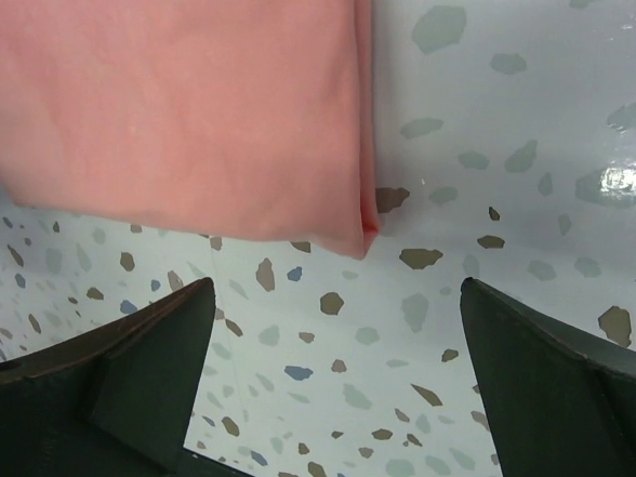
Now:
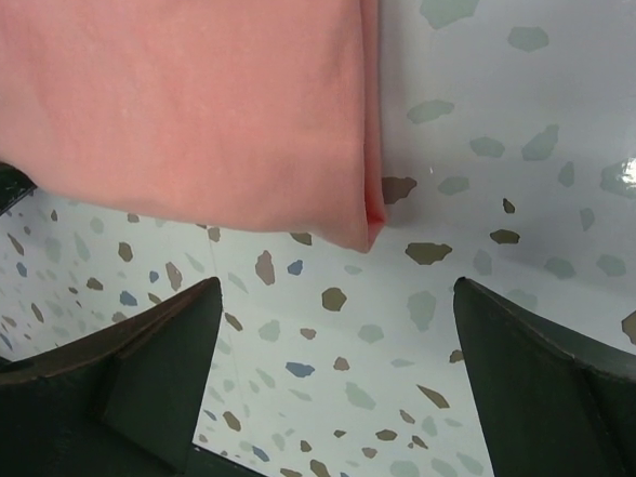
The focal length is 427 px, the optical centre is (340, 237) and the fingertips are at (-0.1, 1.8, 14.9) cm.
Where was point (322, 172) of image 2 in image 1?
[321, 183]
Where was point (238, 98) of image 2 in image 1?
[242, 117]
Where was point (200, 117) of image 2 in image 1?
[206, 134]
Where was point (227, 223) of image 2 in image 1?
[229, 232]
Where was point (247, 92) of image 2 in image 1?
[250, 111]
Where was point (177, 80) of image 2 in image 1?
[185, 100]
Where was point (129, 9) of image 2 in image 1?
[139, 35]
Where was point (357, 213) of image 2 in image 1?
[353, 222]
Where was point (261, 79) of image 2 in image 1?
[264, 100]
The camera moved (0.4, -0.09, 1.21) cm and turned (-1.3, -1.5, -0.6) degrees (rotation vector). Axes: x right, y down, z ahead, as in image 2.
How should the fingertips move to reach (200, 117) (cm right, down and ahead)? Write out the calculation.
Same point in image 1: (206, 134)
Lens distortion: small
With the camera's turn undone = (206, 134) rotated by (1.3, 1.5, 0.6) degrees = (219, 123)
Disparity in x = 219 − 200 = 19 px
Pixels from centre = 219 − 340 = -121 px
Depth = (focal length × move right − pixels from centre × move ahead) / disparity = (427 × 0.4 − (-121) × 1.21) / 19 = (170.8 − (-146.41)) / 19 = 317.21 / 19 = 16.7 cm
Right of the camera = (x − centre x) × depth / focal length = (200 − 340) × 16.7 / 427 = -5.5 cm
Down from the camera = (y − centre y) × depth / focal length = (117 − 237) × 16.7 / 427 = -4.7 cm
Offset = (right, down, depth) − fingertips = (-5.5, -4.7, 16.7) − (-0.1, 1.8, 14.9) = (-5.4, -6.5, 1.8) cm
If I closed now, would that point be between the fingertips? no
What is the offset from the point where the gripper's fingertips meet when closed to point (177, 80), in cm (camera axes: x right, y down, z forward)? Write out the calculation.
Same point in image 1: (185, 100)
Lens distortion: small
With the camera's turn undone = (185, 100) rotated by (1.3, 1.5, 0.6) degrees = (198, 89)
Disparity in x = 198 − 177 = 21 px
Pixels from centre = 198 − 340 = -142 px
Depth = (focal length × move right − pixels from centre × move ahead) / disparity = (427 × 0.4 − (-142) × 1.21) / 21 = (170.8 − (-171.82)) / 21 = 342.62 / 21 = 16.3 cm
Right of the camera = (x − centre x) × depth / focal length = (177 − 340) × 16.3 / 427 = -6.2 cm
Down from the camera = (y − centre y) × depth / focal length = (80 − 237) × 16.3 / 427 = -6.0 cm
Offset = (right, down, depth) − fingertips = (-6.2, -6.0, 16.3) − (-0.1, 1.8, 14.9) = (-6.1, -7.8, 1.4) cm
If I closed now, would that point be between the fingertips? no
